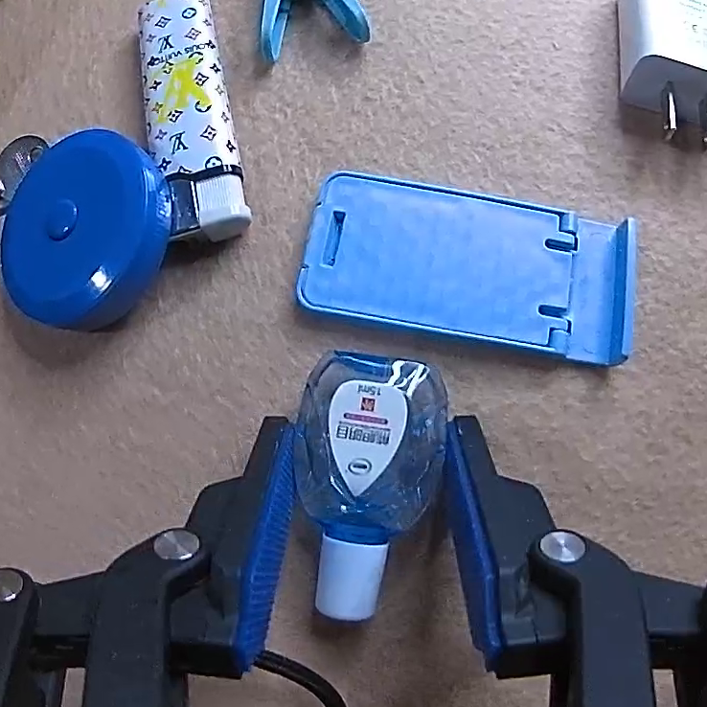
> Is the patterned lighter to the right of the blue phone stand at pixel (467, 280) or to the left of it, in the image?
Left.
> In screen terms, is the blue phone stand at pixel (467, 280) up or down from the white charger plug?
Down.
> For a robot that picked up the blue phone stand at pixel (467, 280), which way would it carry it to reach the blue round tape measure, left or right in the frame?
Left.
